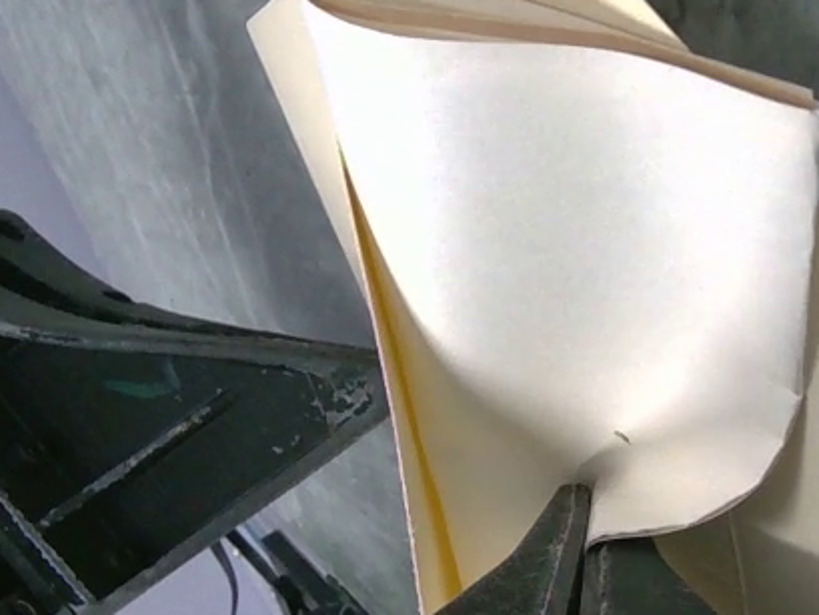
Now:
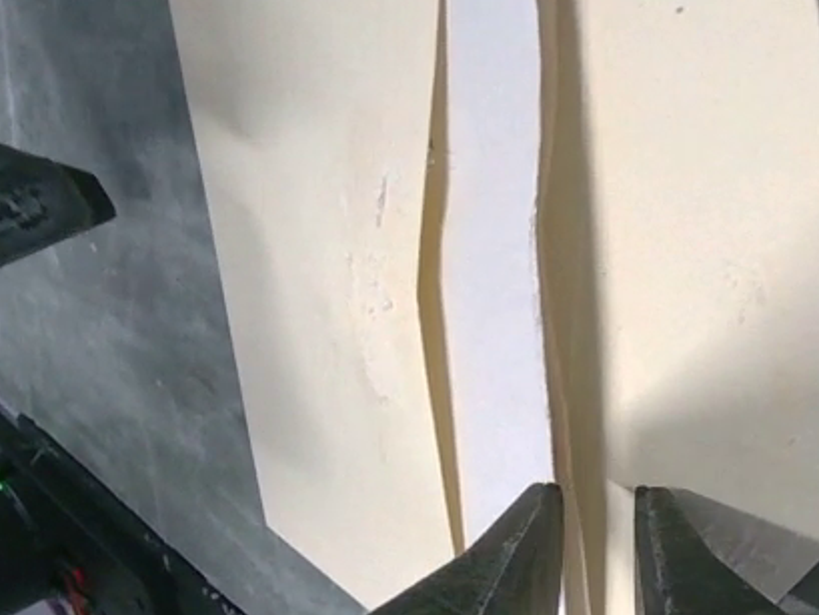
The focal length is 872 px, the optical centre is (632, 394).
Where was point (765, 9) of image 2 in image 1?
[736, 336]
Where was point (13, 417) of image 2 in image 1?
[324, 576]
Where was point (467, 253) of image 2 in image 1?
hidden
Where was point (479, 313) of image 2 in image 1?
hidden
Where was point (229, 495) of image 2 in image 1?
out of view
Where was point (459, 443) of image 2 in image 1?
out of view
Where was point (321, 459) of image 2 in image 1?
out of view
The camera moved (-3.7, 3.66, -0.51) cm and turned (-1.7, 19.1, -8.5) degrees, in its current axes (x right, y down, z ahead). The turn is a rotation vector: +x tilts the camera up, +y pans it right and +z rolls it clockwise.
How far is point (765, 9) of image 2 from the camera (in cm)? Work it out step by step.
In image 1: (736, 336)
Lens distortion: small
With the camera's turn undone = (736, 336) rotated by (1.7, -19.1, 8.5) degrees = (453, 303)
Shift in x = 453 - 765 = -312 px
Pixels from centre = 453 - 632 = -179 px
Depth = (focal length · move right - pixels from centre · move ahead) / shift = (872 · (-3.7) - (-179) · (-0.51)) / (-312) = (-3226.4 - 91.29) / (-312) = -3317.69 / (-312) = 10.6 cm
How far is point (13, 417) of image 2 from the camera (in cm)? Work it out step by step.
In image 1: (324, 576)
Lens distortion: too large to triangulate
Depth by eye ≈ 38.1 cm
